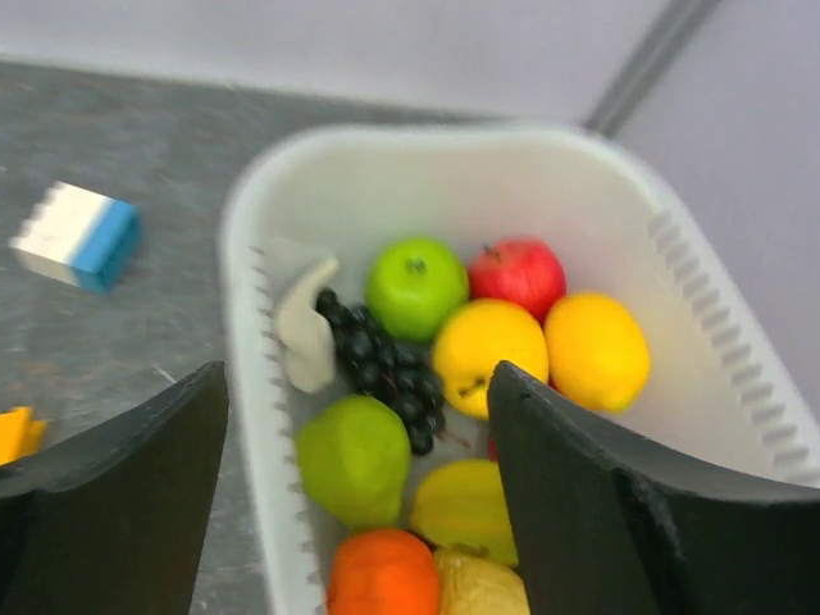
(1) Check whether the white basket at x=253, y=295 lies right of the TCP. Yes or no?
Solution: no
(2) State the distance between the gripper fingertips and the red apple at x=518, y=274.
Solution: That's about 27.3 cm.
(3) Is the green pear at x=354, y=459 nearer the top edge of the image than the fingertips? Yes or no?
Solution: No.
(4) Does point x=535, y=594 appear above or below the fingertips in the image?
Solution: In the image, point x=535, y=594 is below the fingertips.
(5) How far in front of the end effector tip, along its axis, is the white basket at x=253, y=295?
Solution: Roughly 8.9 cm.
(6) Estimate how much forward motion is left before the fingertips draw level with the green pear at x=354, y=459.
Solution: Still 5.4 cm.
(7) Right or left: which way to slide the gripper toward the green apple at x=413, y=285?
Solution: Right.
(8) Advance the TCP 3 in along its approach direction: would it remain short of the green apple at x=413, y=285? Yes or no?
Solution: yes
